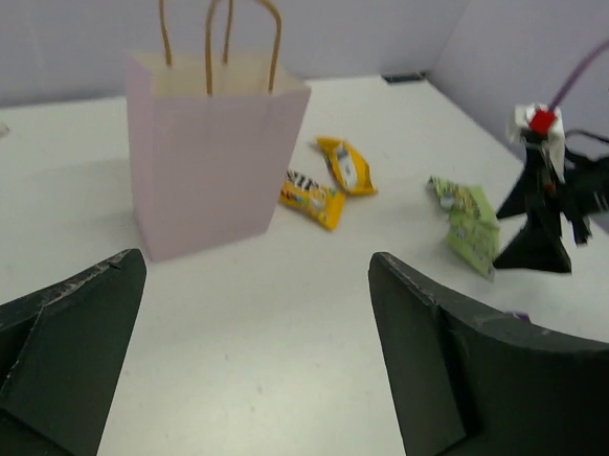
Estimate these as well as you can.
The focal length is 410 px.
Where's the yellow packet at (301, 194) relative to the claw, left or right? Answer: Right.
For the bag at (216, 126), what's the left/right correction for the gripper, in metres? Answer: 0.043 m to the left.
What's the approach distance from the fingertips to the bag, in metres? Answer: Approximately 0.206 m.
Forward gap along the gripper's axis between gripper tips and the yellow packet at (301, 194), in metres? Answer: Approximately 0.291 m.
